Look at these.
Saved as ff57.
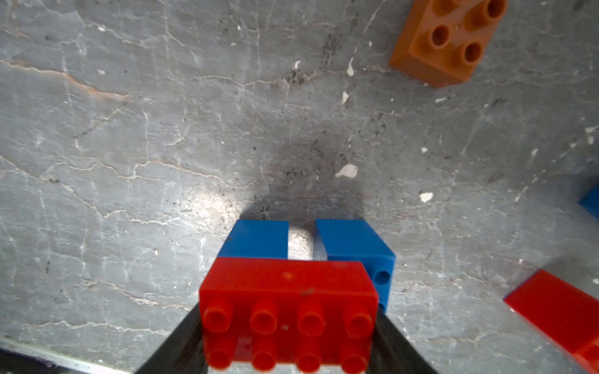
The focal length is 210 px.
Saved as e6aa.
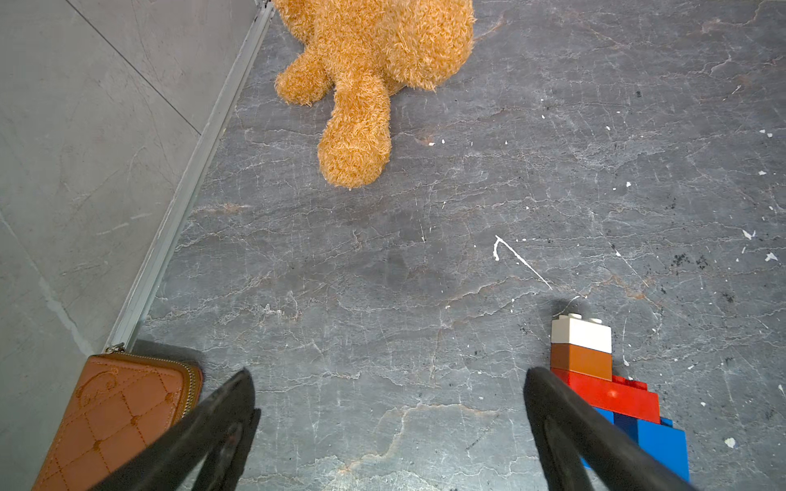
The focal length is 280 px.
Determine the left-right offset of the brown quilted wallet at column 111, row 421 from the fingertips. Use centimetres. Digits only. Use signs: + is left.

22.9

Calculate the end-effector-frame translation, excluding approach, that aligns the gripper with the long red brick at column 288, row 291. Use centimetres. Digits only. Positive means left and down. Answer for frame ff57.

0.1, -3.0

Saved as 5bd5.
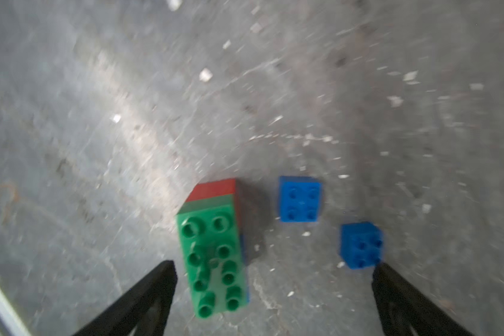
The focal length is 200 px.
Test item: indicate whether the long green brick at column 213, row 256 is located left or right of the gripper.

left

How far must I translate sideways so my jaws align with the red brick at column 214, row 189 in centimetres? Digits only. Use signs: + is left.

4.6

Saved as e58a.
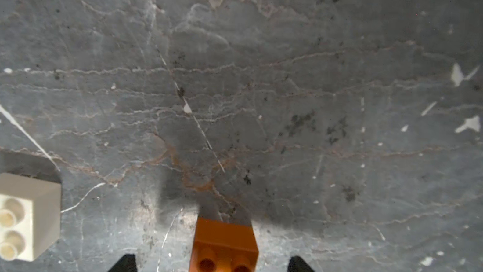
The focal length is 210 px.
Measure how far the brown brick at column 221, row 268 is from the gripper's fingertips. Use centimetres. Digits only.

0.5

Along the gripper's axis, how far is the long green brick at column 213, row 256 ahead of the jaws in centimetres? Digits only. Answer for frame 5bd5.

1.9

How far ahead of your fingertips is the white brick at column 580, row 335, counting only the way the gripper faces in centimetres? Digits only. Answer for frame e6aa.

10.1

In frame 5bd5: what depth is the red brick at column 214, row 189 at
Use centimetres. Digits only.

14.7

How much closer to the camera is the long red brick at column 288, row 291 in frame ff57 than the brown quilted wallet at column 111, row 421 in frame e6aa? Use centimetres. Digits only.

15.7

